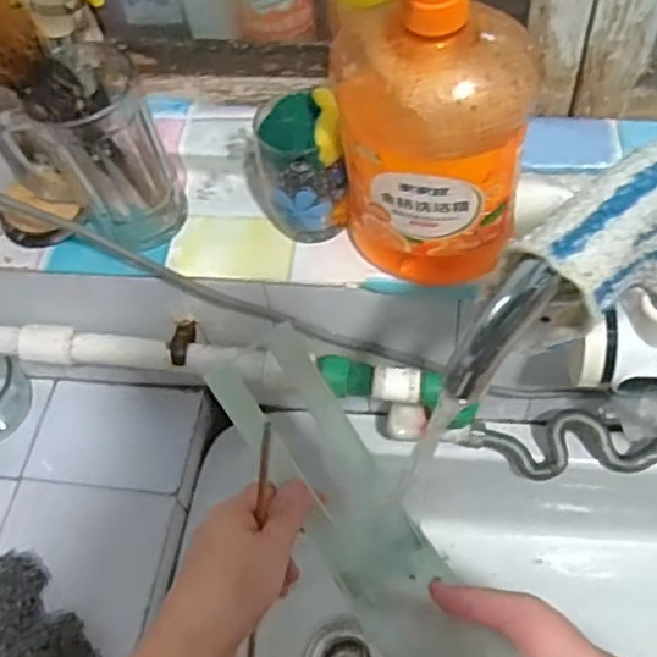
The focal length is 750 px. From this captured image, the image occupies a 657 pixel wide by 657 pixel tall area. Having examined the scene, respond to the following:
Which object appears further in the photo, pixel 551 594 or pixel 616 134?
pixel 551 594

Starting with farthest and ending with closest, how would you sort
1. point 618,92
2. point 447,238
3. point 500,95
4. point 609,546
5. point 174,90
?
point 609,546 > point 174,90 > point 618,92 > point 447,238 > point 500,95

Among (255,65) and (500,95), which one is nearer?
(500,95)

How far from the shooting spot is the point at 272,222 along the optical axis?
59.7cm

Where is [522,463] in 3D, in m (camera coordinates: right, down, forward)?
(0.179, 0.124, 0.686)

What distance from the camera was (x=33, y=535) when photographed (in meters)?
0.695

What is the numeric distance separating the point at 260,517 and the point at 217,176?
1.026ft

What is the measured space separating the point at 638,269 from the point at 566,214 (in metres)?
0.078

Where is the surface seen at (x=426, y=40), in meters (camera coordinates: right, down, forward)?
(0.053, -0.156, 0.402)

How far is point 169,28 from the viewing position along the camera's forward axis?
0.623 meters

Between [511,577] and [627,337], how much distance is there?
426mm

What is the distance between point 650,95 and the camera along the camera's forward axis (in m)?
0.557

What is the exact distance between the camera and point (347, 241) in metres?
0.581

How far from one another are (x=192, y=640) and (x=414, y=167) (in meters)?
0.287

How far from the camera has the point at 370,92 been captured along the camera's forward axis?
0.415 metres

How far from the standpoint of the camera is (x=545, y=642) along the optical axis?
399 millimetres

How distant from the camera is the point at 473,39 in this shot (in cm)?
39.9

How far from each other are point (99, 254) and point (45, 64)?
6.40 inches

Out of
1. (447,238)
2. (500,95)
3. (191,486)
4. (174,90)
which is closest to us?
(500,95)

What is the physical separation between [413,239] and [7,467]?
454 millimetres

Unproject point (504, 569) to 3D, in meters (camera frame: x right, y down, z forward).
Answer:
(0.196, 0.267, 0.826)

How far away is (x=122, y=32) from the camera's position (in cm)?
62.2

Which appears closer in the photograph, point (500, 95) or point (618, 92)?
point (500, 95)
